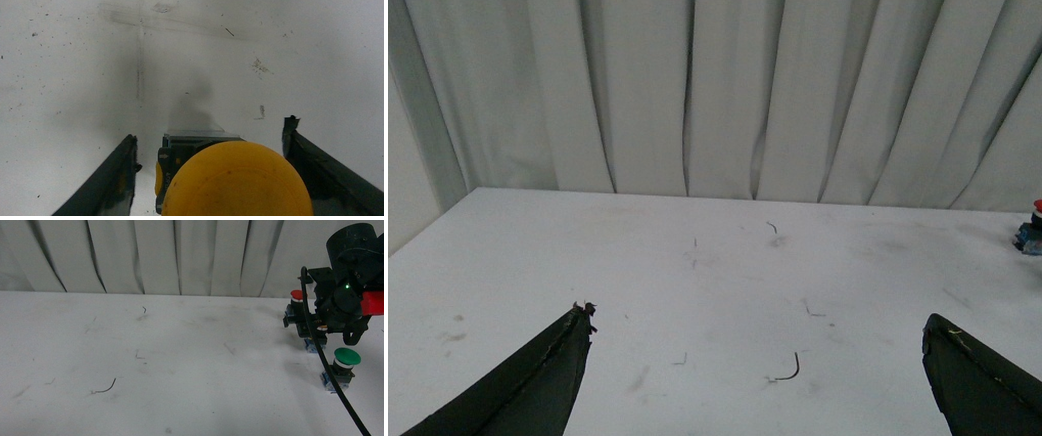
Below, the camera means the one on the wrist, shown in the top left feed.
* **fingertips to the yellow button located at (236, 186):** 38 millimeters
